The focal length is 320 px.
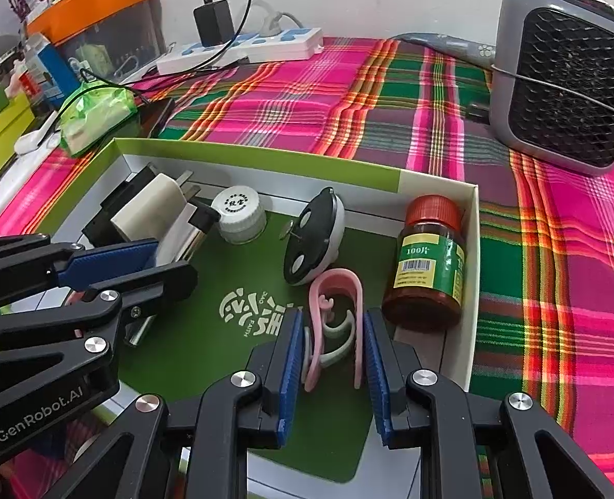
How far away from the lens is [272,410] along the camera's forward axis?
74mm

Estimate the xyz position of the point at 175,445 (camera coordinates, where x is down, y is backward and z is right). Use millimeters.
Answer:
(52, -67, -36)

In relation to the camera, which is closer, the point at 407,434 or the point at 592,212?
the point at 407,434

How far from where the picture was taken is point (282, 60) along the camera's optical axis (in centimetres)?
35.1

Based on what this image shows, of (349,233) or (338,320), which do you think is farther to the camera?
(349,233)

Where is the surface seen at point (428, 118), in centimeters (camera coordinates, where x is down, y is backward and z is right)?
(-10.3, -22.2, 9.4)

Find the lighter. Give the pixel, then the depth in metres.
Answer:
[182,237], 0.147 metres

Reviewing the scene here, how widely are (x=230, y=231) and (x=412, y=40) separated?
0.38 m

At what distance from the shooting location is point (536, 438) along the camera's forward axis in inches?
1.99

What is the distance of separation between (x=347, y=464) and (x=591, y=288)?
0.15m

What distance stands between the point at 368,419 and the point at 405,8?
0.48 meters

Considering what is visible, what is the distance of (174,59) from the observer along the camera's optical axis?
0.39 metres

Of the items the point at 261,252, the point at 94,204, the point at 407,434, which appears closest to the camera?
the point at 407,434

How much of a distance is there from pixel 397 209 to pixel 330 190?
39mm

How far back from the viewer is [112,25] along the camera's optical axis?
1.267 ft

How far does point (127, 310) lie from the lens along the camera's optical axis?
10.4 centimetres

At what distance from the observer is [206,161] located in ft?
0.59

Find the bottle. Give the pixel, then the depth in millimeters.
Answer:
(428, 263), 112 millimeters

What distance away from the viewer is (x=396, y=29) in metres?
0.37

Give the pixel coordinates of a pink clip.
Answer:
(337, 299)
